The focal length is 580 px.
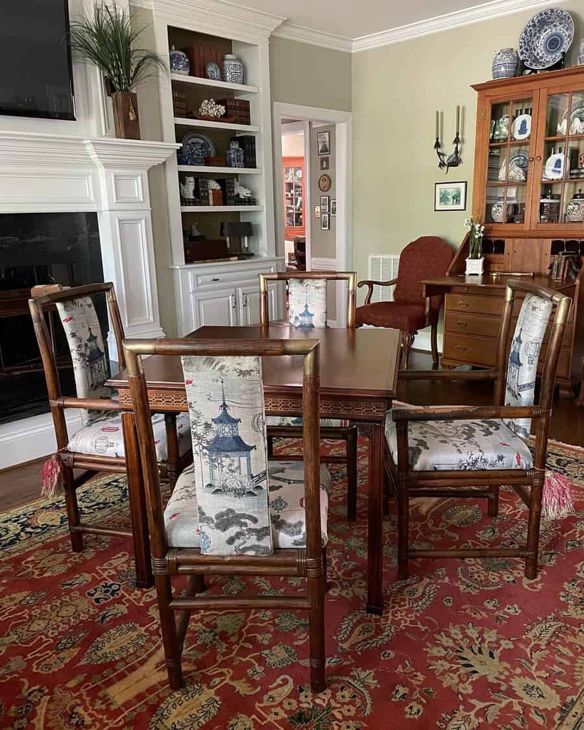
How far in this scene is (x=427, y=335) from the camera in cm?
530

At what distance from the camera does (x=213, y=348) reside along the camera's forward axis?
50.1 inches

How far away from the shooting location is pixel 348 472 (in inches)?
96.4

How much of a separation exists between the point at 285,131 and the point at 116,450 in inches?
212

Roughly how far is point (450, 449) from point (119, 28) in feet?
10.1

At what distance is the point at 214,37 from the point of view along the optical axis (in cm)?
454

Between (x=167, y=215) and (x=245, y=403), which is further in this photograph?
(x=167, y=215)

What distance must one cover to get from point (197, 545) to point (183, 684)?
42 centimetres

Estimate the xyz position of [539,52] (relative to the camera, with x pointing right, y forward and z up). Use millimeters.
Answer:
(1708, 4012, 2153)

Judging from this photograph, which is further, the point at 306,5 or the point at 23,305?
the point at 306,5

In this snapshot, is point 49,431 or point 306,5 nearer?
point 49,431

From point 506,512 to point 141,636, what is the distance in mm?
1566

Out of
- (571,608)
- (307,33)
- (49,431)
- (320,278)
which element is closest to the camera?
(571,608)

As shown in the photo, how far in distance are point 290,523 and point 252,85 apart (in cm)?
404

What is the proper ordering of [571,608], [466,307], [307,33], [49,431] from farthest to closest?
1. [307,33]
2. [466,307]
3. [49,431]
4. [571,608]

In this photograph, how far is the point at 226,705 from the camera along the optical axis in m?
1.57

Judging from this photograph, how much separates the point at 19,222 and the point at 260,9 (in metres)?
2.47

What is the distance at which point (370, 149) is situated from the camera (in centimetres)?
543

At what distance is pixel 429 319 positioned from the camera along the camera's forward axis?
4.59m

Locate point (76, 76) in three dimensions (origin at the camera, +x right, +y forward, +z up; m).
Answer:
(-1.26, 3.40, 1.69)

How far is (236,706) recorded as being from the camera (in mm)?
1559

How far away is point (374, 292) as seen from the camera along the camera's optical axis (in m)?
5.75

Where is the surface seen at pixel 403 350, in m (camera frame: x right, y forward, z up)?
(0.52, 2.68, 0.07)
